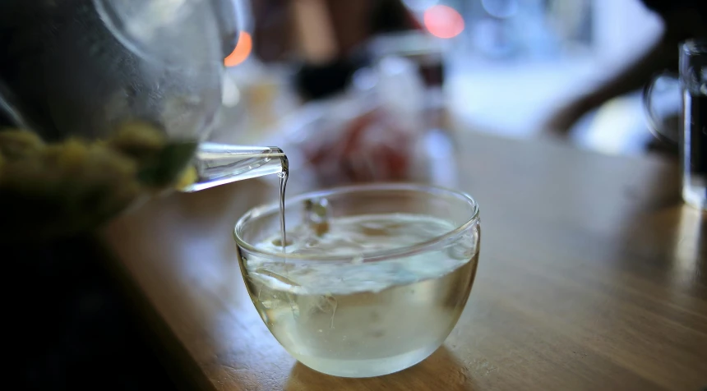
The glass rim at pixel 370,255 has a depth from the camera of 0.308 m.
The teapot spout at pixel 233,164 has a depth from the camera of 0.337 m.
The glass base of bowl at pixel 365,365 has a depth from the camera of 0.325 m.
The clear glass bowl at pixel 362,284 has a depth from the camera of 0.315 m.
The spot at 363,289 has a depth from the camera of 0.315 m.
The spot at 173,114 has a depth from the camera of 0.320 m.
